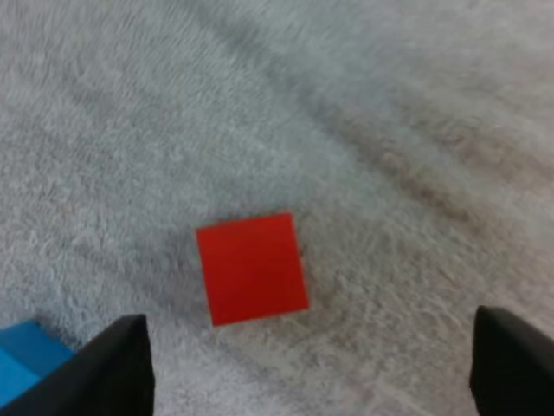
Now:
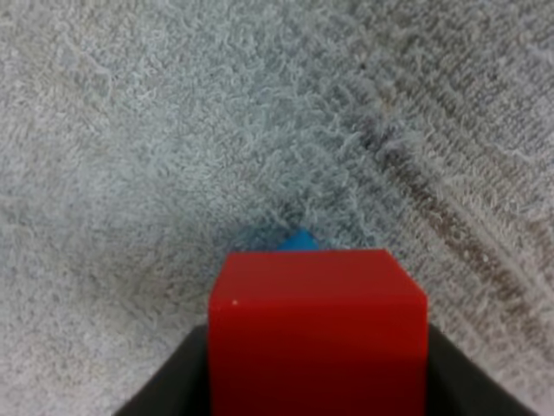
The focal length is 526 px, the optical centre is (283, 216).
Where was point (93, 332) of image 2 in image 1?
out of view
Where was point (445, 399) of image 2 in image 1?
on the gripper
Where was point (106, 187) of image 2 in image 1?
out of view
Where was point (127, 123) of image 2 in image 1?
out of view
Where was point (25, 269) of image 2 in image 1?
out of view
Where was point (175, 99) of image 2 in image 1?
out of view
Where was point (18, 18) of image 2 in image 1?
out of view
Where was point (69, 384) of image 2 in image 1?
out of view
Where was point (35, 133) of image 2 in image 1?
out of view
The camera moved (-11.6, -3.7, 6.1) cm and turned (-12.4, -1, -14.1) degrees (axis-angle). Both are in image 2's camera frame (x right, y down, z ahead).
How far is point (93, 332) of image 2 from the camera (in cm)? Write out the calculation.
Match in image 1: out of view, so can't triangulate
Depth by eye ≈ 18.9 cm
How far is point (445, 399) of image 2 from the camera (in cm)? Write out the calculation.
Match in image 1: it moves with the camera, so can't triangulate
Depth by eye ≈ 8.3 cm
